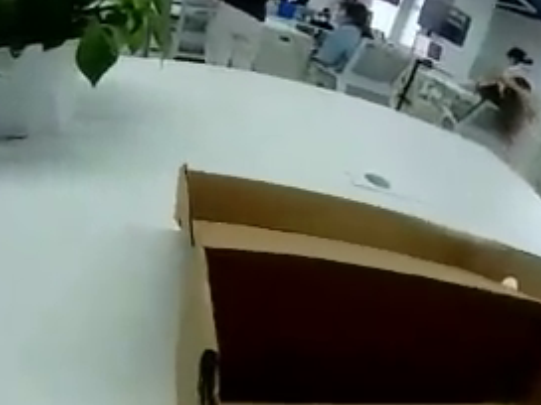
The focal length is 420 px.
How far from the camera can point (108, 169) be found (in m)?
0.427

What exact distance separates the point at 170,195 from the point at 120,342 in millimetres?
192

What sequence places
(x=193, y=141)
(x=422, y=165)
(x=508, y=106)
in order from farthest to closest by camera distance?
(x=508, y=106), (x=422, y=165), (x=193, y=141)

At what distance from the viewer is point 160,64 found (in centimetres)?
93.0

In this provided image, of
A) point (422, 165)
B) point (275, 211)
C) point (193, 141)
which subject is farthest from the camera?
point (422, 165)

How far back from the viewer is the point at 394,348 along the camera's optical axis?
0.242 m

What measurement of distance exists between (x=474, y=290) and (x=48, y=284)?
0.286 m

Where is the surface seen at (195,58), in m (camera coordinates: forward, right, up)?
(2.895, -0.490, 1.076)

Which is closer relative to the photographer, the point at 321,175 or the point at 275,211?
the point at 275,211

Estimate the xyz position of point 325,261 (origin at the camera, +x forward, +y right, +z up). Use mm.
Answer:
(206, 27, -28)

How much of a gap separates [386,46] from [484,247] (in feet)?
8.434

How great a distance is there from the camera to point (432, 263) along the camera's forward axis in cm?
39.6

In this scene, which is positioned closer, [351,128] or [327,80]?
[351,128]

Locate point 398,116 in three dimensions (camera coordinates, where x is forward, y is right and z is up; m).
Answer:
(1.106, 0.345, 0.256)

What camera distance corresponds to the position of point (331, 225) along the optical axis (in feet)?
1.214

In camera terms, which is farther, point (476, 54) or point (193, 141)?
point (476, 54)

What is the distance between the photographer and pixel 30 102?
0.446 meters

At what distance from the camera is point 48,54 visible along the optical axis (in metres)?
0.418

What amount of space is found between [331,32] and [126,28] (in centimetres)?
255.4

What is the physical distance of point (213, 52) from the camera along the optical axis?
2.696 m

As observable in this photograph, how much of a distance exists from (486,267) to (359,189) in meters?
0.206

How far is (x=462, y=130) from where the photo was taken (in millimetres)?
2788

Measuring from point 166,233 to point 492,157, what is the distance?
113.8 centimetres
